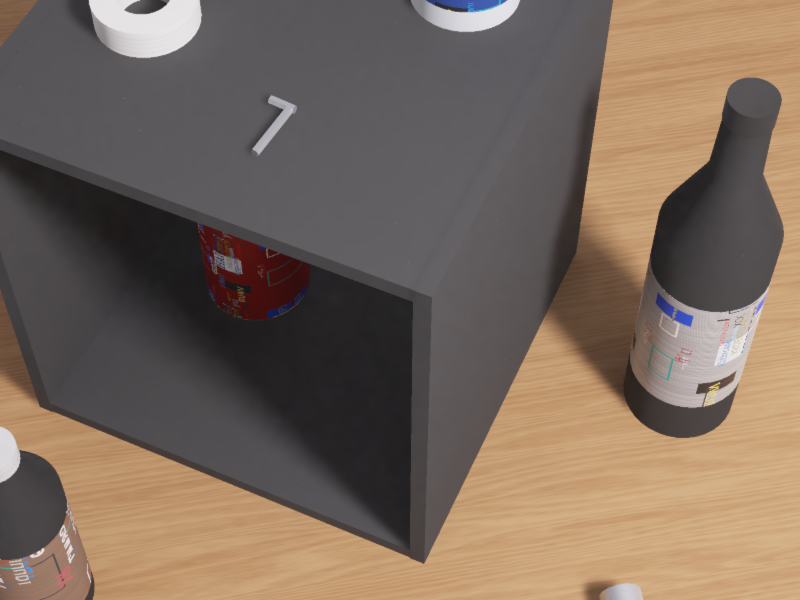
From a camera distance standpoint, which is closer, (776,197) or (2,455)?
(2,455)

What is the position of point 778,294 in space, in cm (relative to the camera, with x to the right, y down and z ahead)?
(27.5, -0.4, 119.5)

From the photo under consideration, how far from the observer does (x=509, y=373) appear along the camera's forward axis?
44.30 inches

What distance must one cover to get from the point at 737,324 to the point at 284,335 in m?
0.324

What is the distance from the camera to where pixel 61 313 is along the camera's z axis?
1.095m

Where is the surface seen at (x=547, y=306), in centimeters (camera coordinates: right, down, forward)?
(10.6, 0.5, 117.9)

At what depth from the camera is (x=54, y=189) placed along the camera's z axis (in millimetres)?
1025

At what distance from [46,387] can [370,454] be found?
224mm

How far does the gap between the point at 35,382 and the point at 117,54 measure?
28.3 cm

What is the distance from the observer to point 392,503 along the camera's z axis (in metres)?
1.084

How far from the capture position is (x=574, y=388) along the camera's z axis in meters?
1.148

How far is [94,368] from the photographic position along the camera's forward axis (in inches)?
45.09

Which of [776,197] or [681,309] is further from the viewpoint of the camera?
[776,197]

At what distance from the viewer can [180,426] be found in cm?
111.8

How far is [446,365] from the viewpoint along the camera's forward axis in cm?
91.8

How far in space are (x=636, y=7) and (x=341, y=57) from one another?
20.03 inches

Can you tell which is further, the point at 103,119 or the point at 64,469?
the point at 64,469

